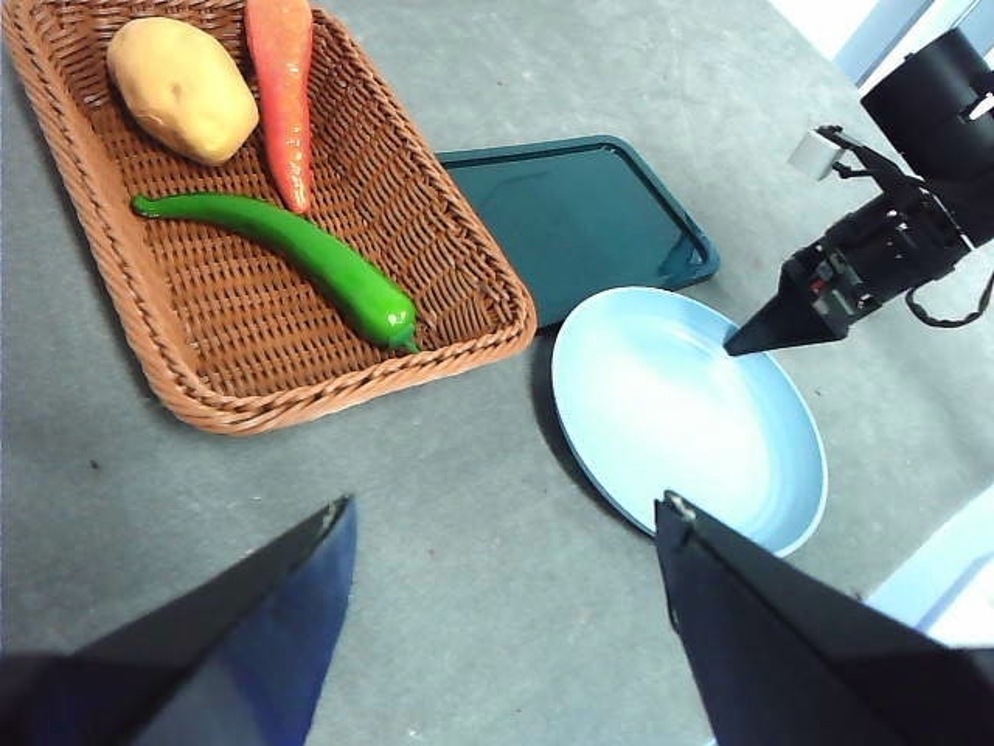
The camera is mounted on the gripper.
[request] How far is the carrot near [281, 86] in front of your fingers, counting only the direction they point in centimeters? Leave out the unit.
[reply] 33.8
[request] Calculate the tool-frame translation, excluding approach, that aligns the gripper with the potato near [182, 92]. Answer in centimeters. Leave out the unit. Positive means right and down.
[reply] (-17.3, -8.0)
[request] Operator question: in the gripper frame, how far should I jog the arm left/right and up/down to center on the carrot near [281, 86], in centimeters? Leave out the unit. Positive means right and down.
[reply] (-13.4, -8.4)
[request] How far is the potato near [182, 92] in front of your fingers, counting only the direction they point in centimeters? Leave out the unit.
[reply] 29.1
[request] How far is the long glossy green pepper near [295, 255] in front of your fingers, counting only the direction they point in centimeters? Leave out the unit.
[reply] 26.6
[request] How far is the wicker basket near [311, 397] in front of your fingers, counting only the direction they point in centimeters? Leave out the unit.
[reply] 16.6
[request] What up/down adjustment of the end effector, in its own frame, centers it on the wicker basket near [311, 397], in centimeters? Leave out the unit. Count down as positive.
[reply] 4.4
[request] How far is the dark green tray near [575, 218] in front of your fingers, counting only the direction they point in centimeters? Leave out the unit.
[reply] 43.8
